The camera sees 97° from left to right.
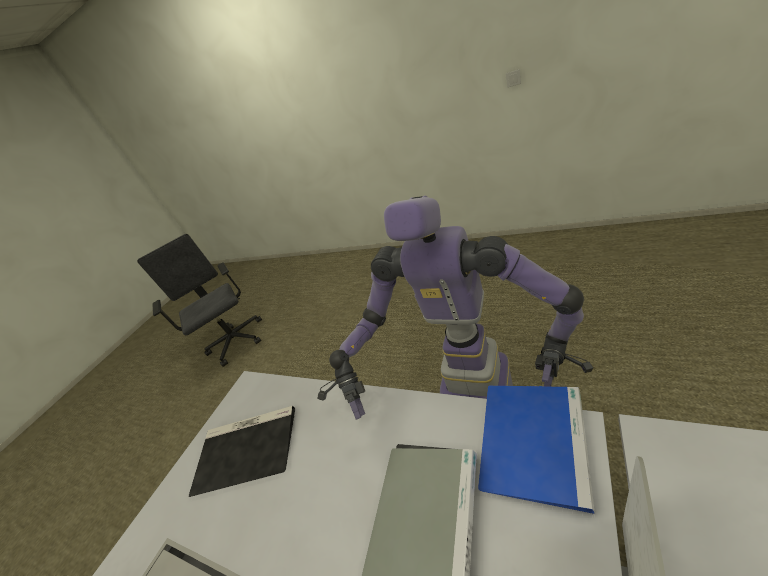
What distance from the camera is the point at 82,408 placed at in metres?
3.102

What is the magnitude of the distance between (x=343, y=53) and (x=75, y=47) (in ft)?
9.061

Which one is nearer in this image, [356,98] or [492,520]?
[492,520]

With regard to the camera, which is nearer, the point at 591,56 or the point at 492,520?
the point at 492,520

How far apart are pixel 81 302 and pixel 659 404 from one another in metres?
4.855

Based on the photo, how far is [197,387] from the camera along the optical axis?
2783 mm

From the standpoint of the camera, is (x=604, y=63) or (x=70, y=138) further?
(x=70, y=138)

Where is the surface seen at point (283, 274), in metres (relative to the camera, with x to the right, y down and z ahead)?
(-1.132, -0.152, 3.836)

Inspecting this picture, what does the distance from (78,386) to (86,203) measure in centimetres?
189.8

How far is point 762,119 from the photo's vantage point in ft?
6.466

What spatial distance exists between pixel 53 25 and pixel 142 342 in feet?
9.947

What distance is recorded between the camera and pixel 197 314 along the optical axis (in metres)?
2.755

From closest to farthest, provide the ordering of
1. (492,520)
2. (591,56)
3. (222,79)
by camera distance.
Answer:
(492,520) < (591,56) < (222,79)

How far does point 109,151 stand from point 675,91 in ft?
16.850

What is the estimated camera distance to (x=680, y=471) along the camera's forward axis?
29.90 inches

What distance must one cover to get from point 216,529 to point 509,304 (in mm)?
2002

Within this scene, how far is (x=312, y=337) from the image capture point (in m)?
2.788

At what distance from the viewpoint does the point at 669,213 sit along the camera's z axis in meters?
2.449

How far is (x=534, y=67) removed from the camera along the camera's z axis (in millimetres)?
2161

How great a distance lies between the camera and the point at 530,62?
215.1 cm

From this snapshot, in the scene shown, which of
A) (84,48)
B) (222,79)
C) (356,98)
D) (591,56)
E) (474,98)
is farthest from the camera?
(84,48)

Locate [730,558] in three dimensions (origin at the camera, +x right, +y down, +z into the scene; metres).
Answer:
(0.649, 0.506, 0.638)

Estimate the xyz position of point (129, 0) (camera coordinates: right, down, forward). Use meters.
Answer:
(-2.046, -2.311, 2.738)
